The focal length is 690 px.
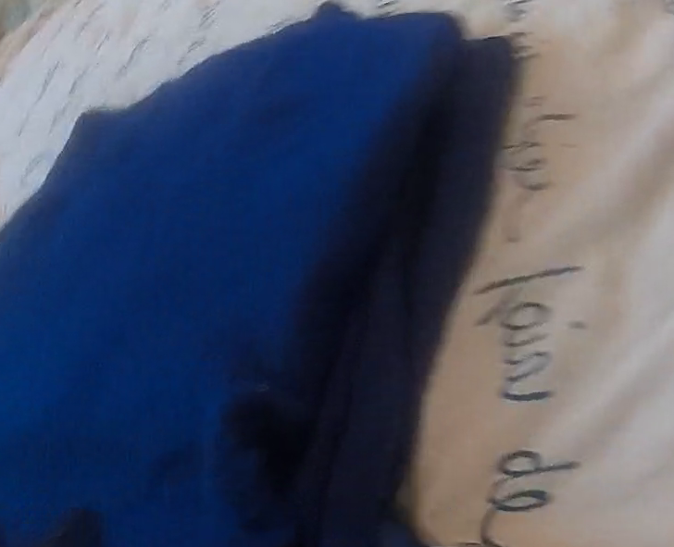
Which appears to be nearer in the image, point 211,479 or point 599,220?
point 211,479

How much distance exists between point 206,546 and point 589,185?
0.149 metres

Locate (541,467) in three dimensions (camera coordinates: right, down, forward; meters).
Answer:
(0.050, 0.045, 0.159)

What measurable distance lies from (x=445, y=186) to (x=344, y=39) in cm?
8.0

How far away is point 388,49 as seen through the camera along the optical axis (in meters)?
0.255

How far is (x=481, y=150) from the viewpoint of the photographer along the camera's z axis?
226 millimetres

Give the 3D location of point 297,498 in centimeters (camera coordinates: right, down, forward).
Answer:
(-0.8, 4.9, 14.5)

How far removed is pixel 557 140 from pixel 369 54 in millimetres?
81

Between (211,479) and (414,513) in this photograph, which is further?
(414,513)

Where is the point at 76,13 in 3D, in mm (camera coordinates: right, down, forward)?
(-265, -285, 669)

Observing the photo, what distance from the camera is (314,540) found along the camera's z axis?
139 millimetres

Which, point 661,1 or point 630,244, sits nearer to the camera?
point 630,244

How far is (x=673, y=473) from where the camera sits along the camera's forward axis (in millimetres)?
141

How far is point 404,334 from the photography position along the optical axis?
0.635ft

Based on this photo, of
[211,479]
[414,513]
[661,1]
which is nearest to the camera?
[211,479]

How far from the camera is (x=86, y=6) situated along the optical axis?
66.1 centimetres

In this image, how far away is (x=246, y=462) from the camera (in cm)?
14.6

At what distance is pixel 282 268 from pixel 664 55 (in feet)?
0.497

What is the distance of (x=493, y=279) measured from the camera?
19.9 cm

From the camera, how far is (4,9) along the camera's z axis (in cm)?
80.1

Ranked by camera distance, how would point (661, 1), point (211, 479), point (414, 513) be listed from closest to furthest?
1. point (211, 479)
2. point (414, 513)
3. point (661, 1)

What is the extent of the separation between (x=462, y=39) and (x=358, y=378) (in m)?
0.146

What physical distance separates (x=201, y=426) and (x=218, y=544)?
0.097 ft
